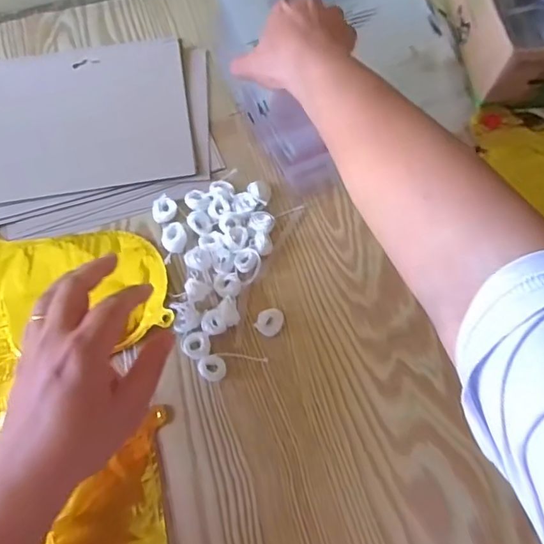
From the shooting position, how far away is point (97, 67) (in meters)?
0.486

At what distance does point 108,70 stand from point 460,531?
20.13 inches

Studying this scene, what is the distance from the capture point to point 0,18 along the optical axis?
52.2cm

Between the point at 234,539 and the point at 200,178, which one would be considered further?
the point at 200,178

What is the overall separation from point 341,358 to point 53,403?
0.212 meters

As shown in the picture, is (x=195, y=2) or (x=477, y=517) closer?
(x=477, y=517)

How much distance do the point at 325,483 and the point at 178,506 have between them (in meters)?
0.106

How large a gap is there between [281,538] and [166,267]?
221 mm

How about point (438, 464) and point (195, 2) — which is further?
point (195, 2)

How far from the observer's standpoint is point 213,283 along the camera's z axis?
1.288ft

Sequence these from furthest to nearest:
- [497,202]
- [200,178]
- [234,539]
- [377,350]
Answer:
[200,178] → [377,350] → [234,539] → [497,202]

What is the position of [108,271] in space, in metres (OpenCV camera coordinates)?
(-0.114, 0.000, 0.325)

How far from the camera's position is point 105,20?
52.1cm

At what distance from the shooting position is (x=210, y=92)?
1.570 ft

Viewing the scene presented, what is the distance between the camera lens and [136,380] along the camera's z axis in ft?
0.957

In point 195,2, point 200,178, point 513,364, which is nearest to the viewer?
point 513,364

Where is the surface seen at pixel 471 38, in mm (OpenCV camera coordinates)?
(192, -225, 468)

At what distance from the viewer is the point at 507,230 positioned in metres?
0.244

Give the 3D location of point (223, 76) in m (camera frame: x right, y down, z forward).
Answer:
(-0.051, -0.202, 0.488)

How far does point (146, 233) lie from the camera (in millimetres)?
417

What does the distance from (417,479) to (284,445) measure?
0.095 meters

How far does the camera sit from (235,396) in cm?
36.5

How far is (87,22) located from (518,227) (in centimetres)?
49.8
